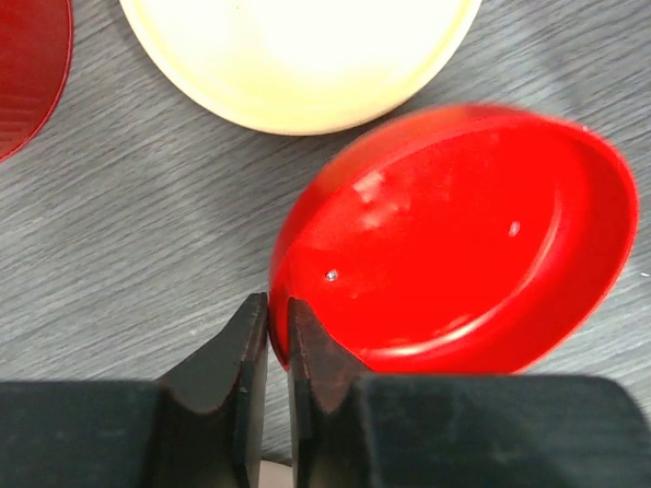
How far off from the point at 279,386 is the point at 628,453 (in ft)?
0.548

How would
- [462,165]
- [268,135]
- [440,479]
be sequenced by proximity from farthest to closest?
[268,135] → [462,165] → [440,479]

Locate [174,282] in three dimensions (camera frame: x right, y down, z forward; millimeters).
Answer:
(-57, 15, 175)

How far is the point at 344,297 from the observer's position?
16.2cm

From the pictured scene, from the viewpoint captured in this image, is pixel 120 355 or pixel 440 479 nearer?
pixel 440 479

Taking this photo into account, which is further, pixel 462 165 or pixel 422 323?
pixel 422 323

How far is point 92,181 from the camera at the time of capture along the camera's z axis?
0.163 m

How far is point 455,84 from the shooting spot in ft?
0.551

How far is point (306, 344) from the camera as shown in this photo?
10.0 centimetres

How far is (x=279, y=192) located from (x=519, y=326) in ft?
0.316

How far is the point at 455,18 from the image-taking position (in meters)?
0.151

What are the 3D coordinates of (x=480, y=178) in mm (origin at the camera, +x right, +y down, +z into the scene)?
(46, -19, 146)

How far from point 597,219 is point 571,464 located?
0.137m

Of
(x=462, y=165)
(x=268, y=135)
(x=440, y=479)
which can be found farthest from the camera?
(x=268, y=135)

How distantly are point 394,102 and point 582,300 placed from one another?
0.289 feet

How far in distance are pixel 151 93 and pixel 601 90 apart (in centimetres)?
15.6

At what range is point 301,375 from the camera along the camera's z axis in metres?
0.083

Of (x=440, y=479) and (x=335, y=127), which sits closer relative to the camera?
(x=440, y=479)

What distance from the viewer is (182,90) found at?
0.145 meters

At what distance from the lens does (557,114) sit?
0.571ft

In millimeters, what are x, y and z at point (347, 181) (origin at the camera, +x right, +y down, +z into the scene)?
(5, -16, 119)

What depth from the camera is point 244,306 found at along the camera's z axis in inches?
5.16

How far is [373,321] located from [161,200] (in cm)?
8.8
